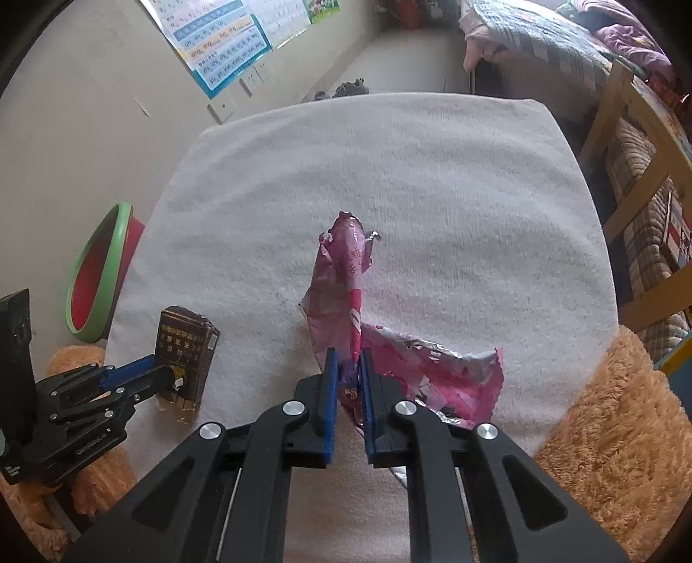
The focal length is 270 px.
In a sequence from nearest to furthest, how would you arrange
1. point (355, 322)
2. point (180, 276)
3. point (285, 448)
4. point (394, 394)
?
point (285, 448) < point (394, 394) < point (355, 322) < point (180, 276)

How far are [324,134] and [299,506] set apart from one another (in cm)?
34.5

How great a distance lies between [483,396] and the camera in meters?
0.109

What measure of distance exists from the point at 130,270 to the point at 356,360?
0.347 meters

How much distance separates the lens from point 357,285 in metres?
0.125

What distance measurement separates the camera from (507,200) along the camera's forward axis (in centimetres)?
17.8

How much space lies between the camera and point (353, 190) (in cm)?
21.7

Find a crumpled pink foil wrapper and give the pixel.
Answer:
(346, 277)

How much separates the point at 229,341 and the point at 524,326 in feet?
0.721

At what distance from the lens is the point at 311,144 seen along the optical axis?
255mm

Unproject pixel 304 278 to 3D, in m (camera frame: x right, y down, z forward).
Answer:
(-0.032, -0.010, 0.200)

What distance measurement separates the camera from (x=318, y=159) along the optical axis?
0.243 m

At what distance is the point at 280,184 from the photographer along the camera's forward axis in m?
0.244

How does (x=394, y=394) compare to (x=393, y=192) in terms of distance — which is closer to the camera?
(x=394, y=394)

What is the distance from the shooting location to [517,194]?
17.8 centimetres

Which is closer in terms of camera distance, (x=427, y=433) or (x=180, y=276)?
(x=427, y=433)

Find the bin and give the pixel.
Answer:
(102,277)

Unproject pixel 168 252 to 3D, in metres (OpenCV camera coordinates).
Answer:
(-0.210, -0.047, 0.261)

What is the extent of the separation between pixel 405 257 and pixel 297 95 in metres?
1.160
